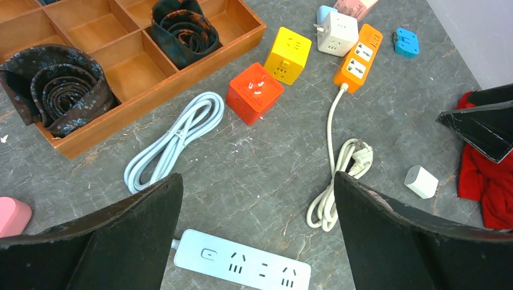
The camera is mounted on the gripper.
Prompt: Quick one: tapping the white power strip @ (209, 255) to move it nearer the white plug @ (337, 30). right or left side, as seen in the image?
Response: Left.

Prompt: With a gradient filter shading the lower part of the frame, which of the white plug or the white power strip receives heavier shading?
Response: The white power strip.

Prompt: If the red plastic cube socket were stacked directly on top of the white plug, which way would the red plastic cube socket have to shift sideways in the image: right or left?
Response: Right.

